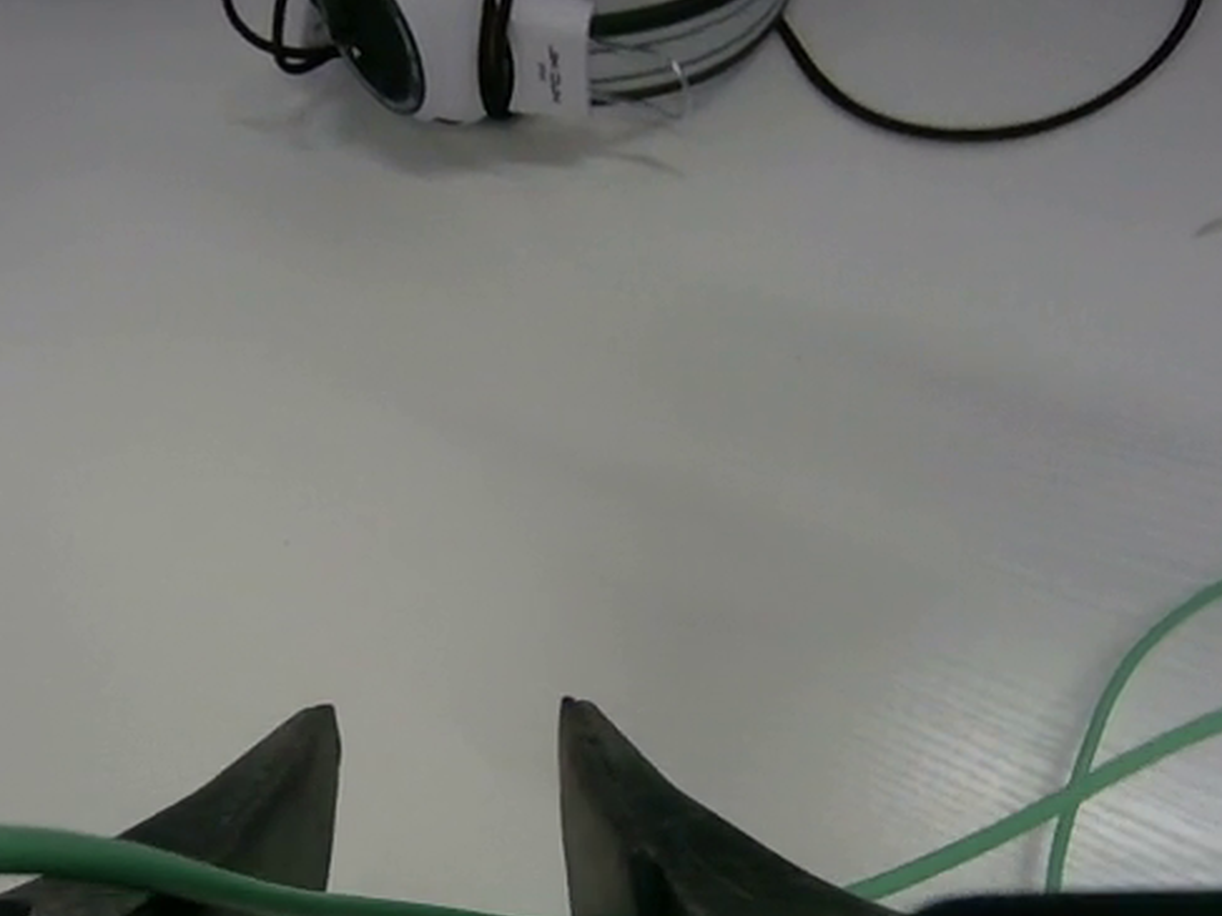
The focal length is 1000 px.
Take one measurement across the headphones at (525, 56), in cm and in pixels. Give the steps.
Real size ~ 19.6 cm
Endpoints: (272, 56), (746, 56)
Apparent size = 746 - 272 = 474 px
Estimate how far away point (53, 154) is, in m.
0.50
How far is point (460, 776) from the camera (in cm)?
30.7
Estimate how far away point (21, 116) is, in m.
0.53
